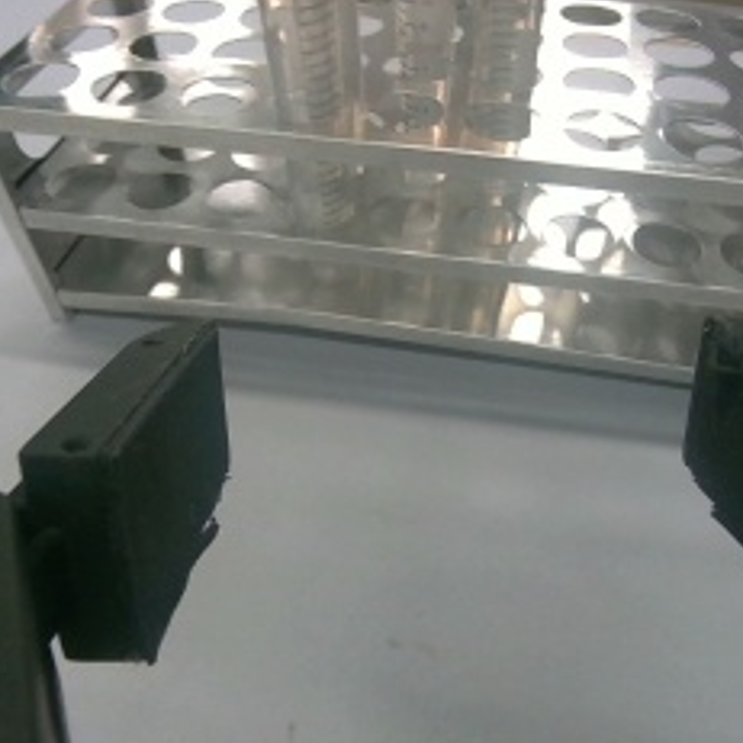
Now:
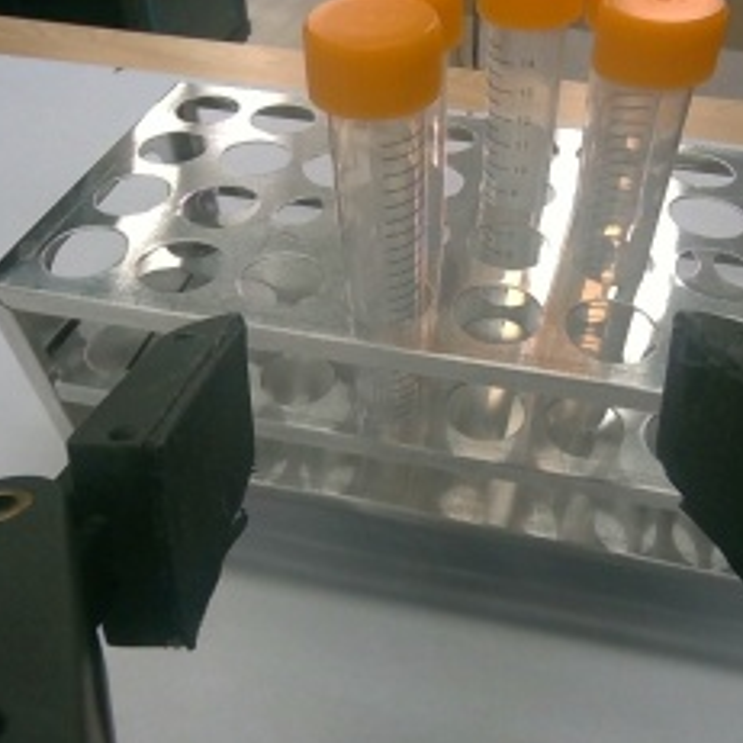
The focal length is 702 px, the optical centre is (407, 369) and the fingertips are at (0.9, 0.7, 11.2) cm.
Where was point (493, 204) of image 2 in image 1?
[409, 41]
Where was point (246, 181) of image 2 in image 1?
[187, 28]
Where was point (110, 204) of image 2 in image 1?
[63, 44]
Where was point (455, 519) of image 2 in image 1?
[395, 324]
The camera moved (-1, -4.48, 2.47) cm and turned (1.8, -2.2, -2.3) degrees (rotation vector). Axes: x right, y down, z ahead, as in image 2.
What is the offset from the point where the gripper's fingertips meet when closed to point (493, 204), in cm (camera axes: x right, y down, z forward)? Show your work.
Same point in image 1: (409, 41)
Lens distortion: small
Without the rotation = (409, 41) rotated by (-1.8, 2.2, 2.3) degrees = (448, 68)
Parallax in y = 68 - 204 = -136 px
Pixels from centre = 68 - 369 = -301 px
Depth = (focal length * move down - pixels from centre * move ahead) / parallax = (702 * (-4.48) - (-301) * 2.47) / (-136) = (-3144.96 - (-743.47)) / (-136) = -2401.49 / (-136) = 17.7 cm
Right of the camera = (x - centre x) * depth / focal length = (493 - 407) * 17.7 / 702 = 2.2 cm
Down from the camera = (y - centre y) * depth / focal length = (204 - 369) * 17.7 / 702 = -4.2 cm
Offset = (right, down, depth) - fingertips = (2.2, -4.2, 17.7) - (0.9, 0.7, 11.2) = (1.3, -4.9, 6.5) cm
Between the fingers? no
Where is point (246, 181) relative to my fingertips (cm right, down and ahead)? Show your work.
Same point in image 1: (187, 28)
Lens distortion: small
Without the rotation = (187, 28) rotated by (-1.8, 2.2, 2.3) degrees = (232, 51)
Parallax in y = 51 - 181 = -130 px
Pixels from centre = 51 - 369 = -318 px
Depth = (focal length * move down - pixels from centre * move ahead) / parallax = (702 * (-4.48) - (-318) * 2.47) / (-130) = (-3144.96 - (-785.46)) / (-130) = -2359.5 / (-130) = 18.1 cm
Right of the camera = (x - centre x) * depth / focal length = (246 - 407) * 18.1 / 702 = -4.2 cm
Down from the camera = (y - centre y) * depth / focal length = (181 - 369) * 18.1 / 702 = -4.8 cm
Offset = (right, down, depth) - fingertips = (-4.2, -4.8, 18.1) - (0.9, 0.7, 11.2) = (-5.1, -5.5, 6.9) cm
Between the fingers? no
